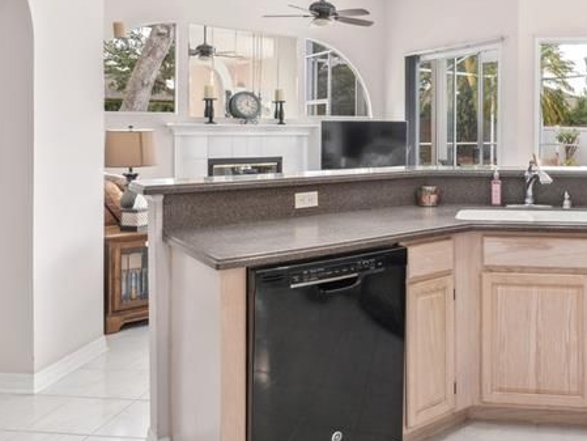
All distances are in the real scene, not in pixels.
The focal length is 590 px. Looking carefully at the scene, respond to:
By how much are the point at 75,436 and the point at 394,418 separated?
141cm

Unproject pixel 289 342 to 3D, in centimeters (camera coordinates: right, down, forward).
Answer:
(1, 39, 206)

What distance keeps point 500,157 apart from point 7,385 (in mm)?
4436

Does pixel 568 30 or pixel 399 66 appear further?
pixel 399 66

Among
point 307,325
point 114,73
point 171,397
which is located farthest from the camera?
point 114,73

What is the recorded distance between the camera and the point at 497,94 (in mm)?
5906

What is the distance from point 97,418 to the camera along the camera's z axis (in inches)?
121

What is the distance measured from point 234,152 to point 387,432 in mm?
4587

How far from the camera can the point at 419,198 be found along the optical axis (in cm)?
302

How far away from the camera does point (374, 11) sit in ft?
24.2

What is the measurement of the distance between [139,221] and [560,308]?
9.80ft

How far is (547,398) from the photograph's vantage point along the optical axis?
2452mm

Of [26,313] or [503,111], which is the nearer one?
[26,313]

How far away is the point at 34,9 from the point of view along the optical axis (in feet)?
10.5

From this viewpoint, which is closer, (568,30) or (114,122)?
(568,30)

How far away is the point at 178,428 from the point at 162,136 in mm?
4184

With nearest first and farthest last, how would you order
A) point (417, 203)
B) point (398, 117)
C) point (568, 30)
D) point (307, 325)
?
1. point (307, 325)
2. point (417, 203)
3. point (568, 30)
4. point (398, 117)

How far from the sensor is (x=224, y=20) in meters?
6.49

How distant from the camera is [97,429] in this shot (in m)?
2.96

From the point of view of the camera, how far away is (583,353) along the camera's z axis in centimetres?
236

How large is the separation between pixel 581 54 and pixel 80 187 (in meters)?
4.71

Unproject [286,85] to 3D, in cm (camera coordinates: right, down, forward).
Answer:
(-4, -159, 693)

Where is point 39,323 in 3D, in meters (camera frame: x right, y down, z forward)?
(-1.21, 0.49, 3.43)
